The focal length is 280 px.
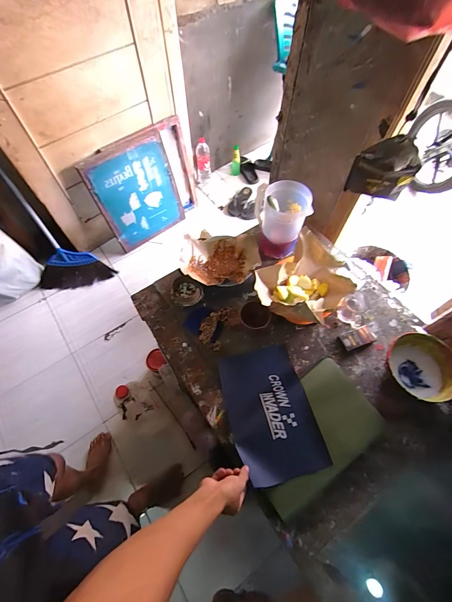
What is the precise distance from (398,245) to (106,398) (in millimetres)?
2306

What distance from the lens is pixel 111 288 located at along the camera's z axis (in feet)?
5.681

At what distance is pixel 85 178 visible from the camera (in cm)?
143.8

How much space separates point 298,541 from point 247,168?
2321 mm

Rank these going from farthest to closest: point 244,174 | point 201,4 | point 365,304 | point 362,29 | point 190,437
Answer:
point 244,174 → point 201,4 → point 190,437 → point 365,304 → point 362,29

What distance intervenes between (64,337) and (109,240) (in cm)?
70.0

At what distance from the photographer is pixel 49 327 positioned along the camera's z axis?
1.636m

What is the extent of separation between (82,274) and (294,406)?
1590 millimetres

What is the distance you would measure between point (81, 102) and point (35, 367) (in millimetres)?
1336

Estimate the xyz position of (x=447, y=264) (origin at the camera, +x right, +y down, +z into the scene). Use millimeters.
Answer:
(1585, -262, 2009)

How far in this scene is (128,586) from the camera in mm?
304

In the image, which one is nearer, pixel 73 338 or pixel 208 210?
pixel 73 338

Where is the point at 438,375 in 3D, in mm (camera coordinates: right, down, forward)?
(568, 200, 753)

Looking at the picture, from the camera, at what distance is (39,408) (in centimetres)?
141.0

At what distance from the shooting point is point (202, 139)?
1.952 metres

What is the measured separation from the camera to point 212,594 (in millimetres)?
1075

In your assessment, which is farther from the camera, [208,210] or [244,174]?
[244,174]

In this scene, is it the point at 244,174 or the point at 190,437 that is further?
the point at 244,174

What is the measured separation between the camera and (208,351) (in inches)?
31.89

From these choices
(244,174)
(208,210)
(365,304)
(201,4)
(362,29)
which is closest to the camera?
(362,29)

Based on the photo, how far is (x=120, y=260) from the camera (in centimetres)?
186.1

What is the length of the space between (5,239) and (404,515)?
232.2 centimetres

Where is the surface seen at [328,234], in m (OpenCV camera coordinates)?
(0.376, -0.244, 1.034)
